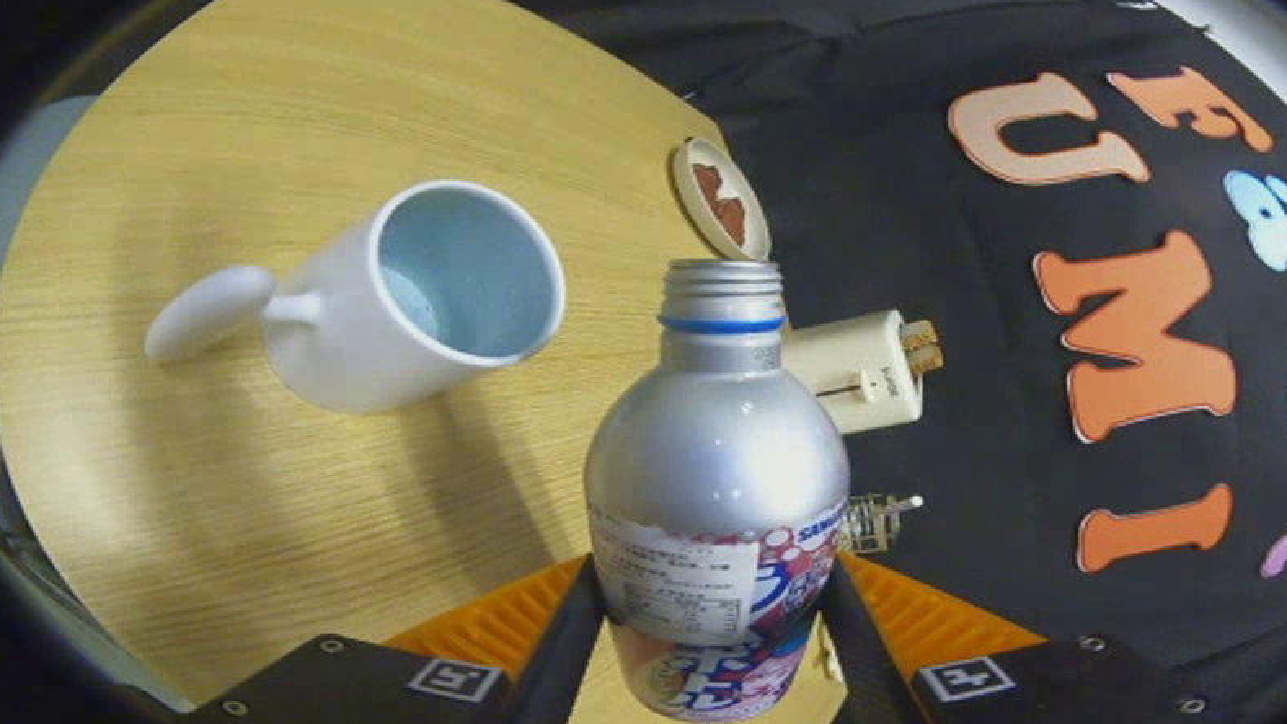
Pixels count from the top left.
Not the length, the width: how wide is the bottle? approx. 6.2 cm
